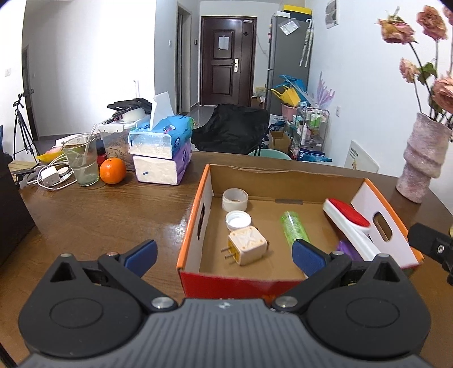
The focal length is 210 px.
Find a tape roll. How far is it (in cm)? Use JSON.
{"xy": [235, 199], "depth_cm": 39.7}
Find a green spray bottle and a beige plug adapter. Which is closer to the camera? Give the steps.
Green spray bottle: at (294, 229), depth ≈ 31.7 cm
Beige plug adapter: at (248, 247), depth ≈ 27.0 cm
Comparison: 27.0 < 31.7
Answer: beige plug adapter
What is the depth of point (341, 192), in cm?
39.1
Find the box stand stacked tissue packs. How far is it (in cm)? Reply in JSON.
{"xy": [161, 153], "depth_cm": 40.1}
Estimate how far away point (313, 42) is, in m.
2.112
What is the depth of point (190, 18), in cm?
297.3
